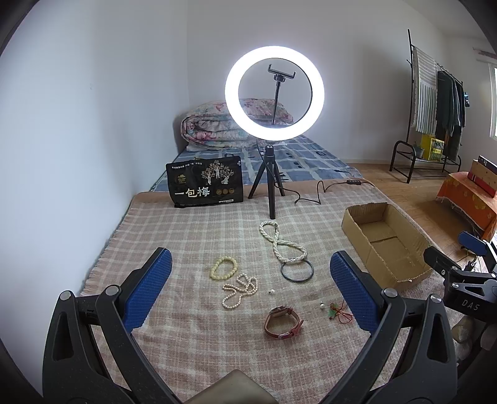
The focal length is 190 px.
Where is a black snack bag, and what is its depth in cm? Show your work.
Position in the image: (205, 183)
Opposite edges: (167, 185), (242, 178)
Apparent size = sqrt((242 - 167)^2 + (185 - 178)^2) = 75 px
True size ≈ 23.8 cm
Depth = focal length * true size / apparent size = 190 * 23.8 / 75 = 60.3 cm
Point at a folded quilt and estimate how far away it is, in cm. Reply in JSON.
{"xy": [217, 127], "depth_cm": 117.9}
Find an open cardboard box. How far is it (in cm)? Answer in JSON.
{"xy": [385, 242], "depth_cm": 40.1}
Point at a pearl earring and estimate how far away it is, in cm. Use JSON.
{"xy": [322, 306], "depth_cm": 28.6}
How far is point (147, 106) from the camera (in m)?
0.72
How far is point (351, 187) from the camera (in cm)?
68.5
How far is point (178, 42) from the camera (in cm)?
101.0
